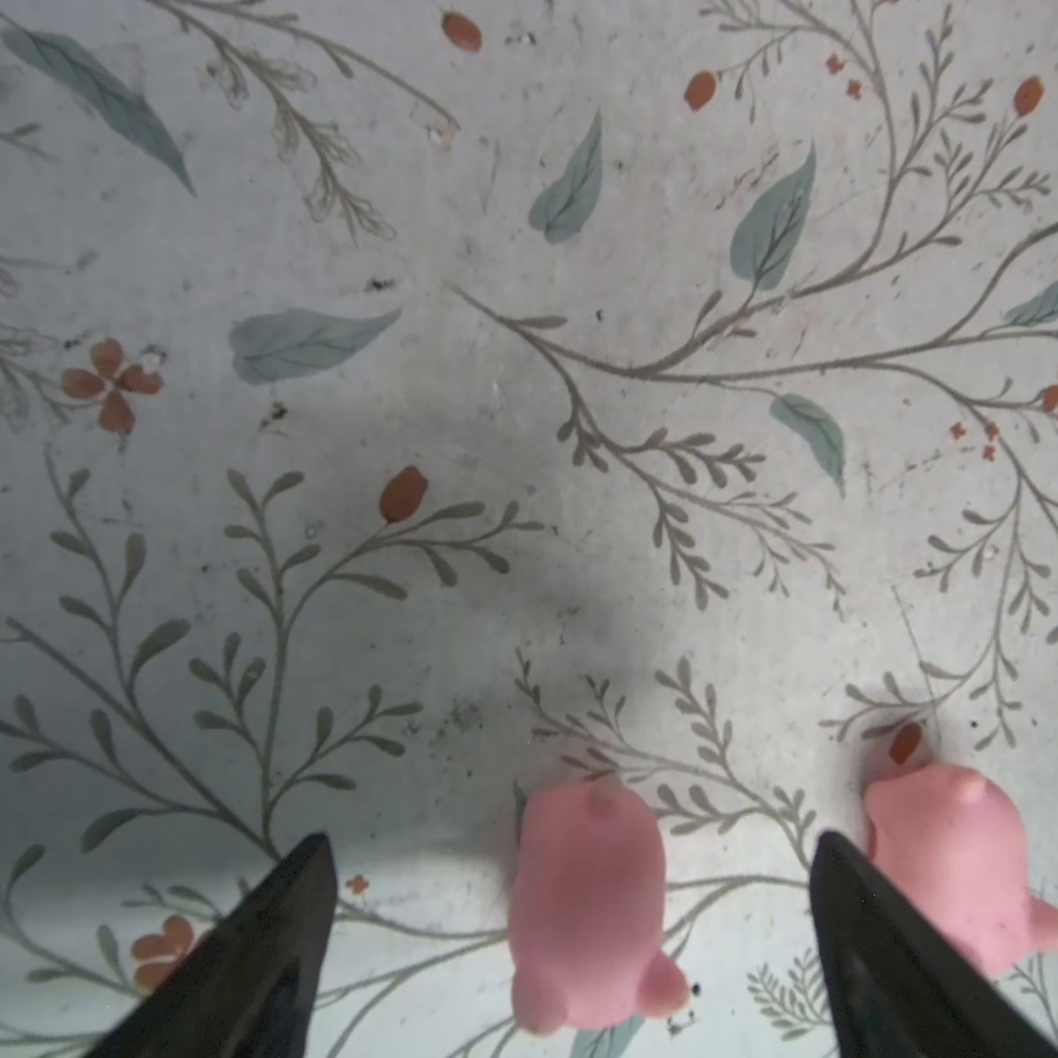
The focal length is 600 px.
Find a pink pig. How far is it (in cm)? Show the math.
Position in the image: (589, 906)
Edge pixels: (507, 920), (665, 891)
Span in the image = sqrt((665 - 507)^2 + (920 - 891)^2) = 161 px
True span ≈ 3.1 cm
Distance from the camera = focal length * true span / span in the image = 600 * 3.1 / 161 = 11.6 cm
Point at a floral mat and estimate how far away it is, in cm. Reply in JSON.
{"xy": [549, 367], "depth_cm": 12.4}
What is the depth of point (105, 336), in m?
0.108
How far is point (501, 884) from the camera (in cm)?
13.0
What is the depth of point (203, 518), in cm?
11.3
